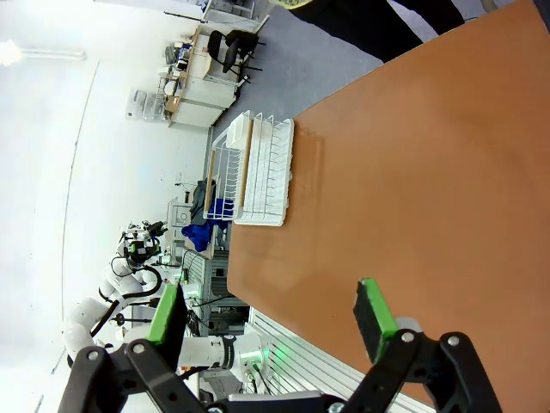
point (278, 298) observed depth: 84.9 cm
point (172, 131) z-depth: 554.9 cm
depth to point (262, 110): 370.3 cm
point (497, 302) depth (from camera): 32.0 cm
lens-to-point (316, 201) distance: 73.8 cm
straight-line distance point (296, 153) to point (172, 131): 528.3 cm
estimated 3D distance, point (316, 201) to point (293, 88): 258.2 cm
